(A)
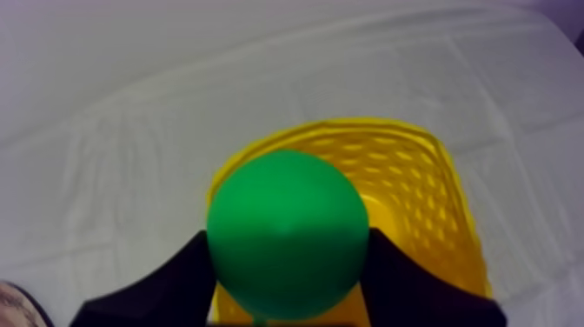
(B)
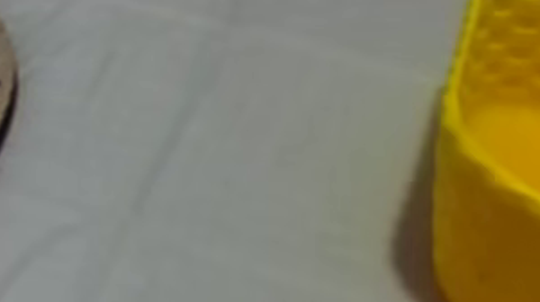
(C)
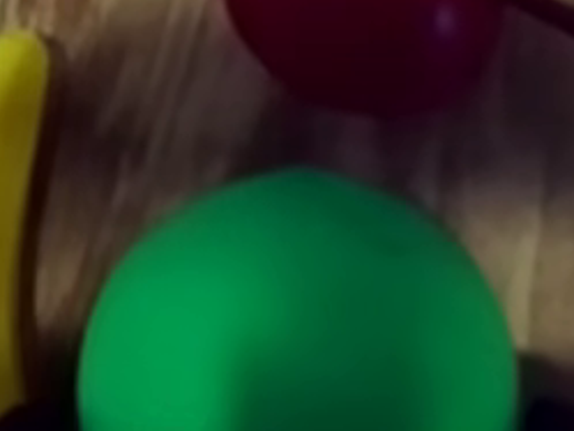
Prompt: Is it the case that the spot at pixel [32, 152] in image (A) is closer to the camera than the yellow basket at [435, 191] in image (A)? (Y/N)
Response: N.

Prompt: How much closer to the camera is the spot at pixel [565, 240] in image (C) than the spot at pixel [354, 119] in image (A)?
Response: 10.0 centimeters.

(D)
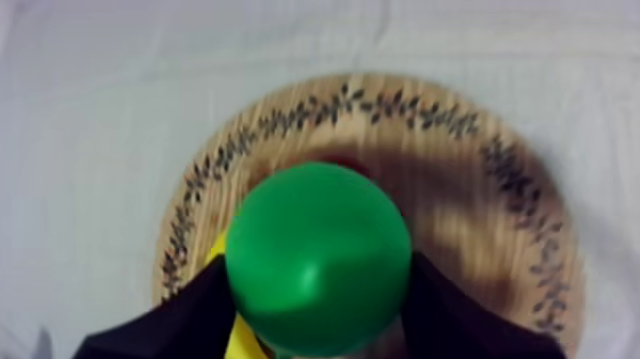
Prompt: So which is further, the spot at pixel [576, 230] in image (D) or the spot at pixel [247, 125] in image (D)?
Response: The spot at pixel [247, 125] in image (D).

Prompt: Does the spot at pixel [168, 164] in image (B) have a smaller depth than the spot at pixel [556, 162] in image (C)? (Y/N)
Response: N.

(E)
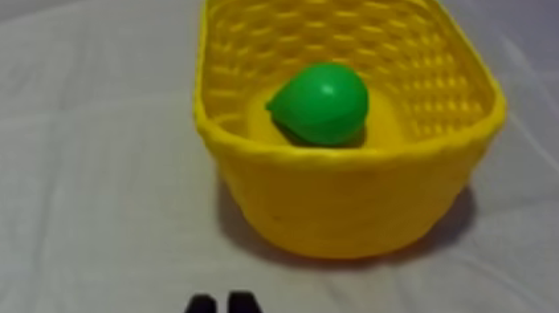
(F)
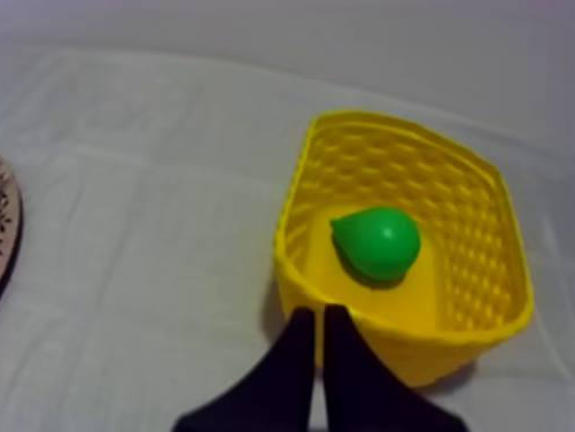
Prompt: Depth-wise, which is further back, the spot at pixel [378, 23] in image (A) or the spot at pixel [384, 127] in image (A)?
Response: The spot at pixel [378, 23] in image (A).

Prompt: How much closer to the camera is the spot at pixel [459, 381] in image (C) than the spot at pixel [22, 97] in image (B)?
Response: 26.3 centimeters.

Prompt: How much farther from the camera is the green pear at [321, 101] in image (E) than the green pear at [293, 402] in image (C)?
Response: 25.4 centimeters.

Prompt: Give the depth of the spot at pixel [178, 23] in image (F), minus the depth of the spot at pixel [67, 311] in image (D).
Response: 22.3 centimeters.

